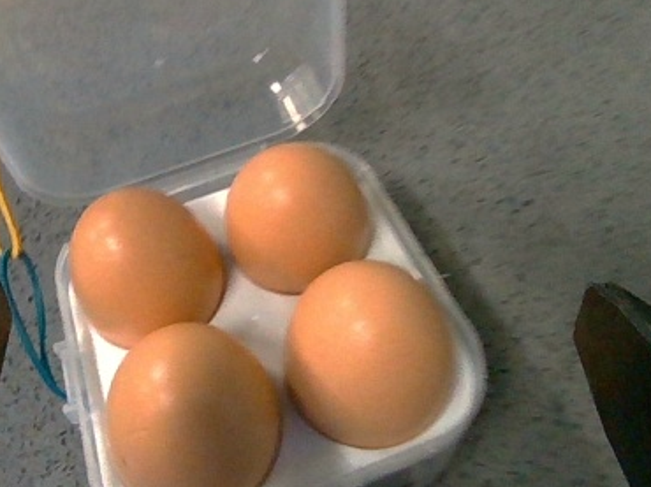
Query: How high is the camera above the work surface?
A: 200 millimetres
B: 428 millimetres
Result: A
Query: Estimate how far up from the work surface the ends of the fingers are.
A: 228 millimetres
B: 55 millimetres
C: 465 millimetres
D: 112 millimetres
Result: D
